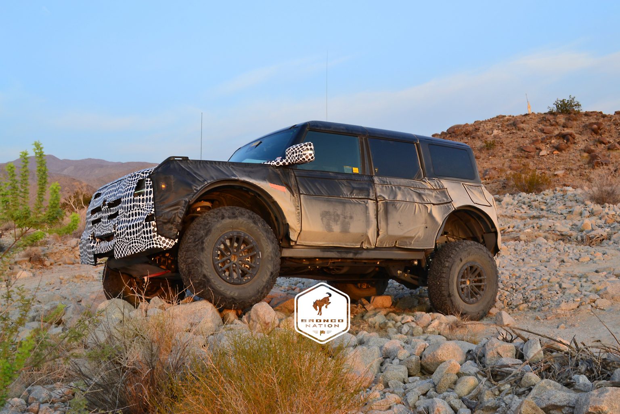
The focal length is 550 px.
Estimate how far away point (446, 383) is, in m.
3.727
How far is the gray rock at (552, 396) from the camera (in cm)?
305.7
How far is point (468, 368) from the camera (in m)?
3.846
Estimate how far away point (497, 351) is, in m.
4.027
